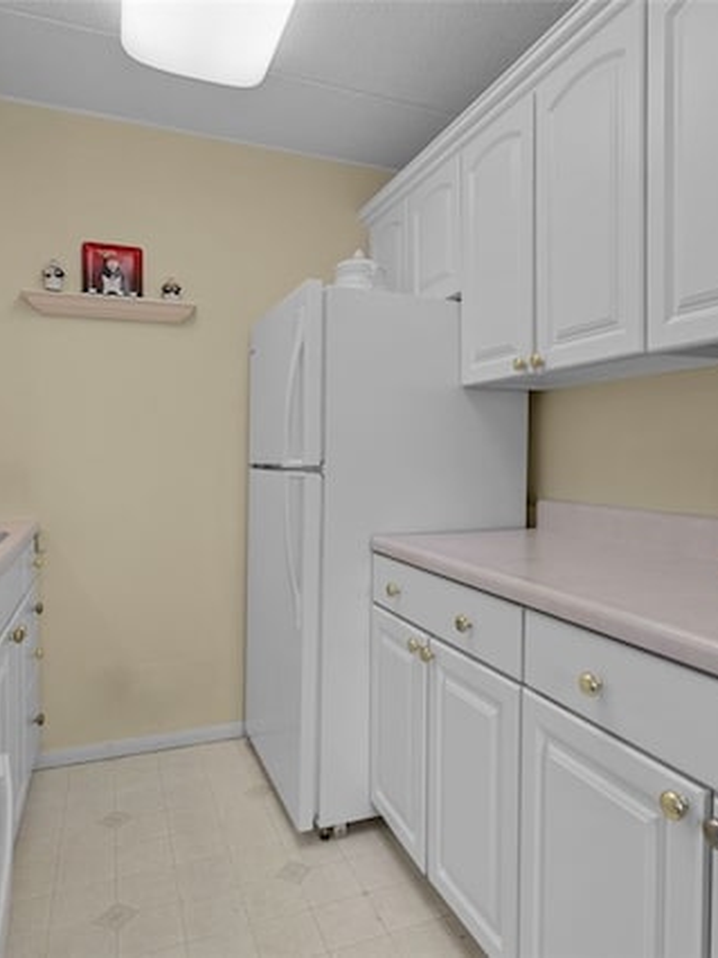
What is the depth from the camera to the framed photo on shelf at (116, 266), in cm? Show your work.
Opposite edges: (81, 269), (143, 269)
Actual size parallel to the image plane ~ 22.9 cm
Size in pixels = 143 - 81 = 62 px
Focal length ~ 680 px
Distance from the camera = focal length * actual size / size in pixels = 680 * 22.9 / 62 = 251.2 cm
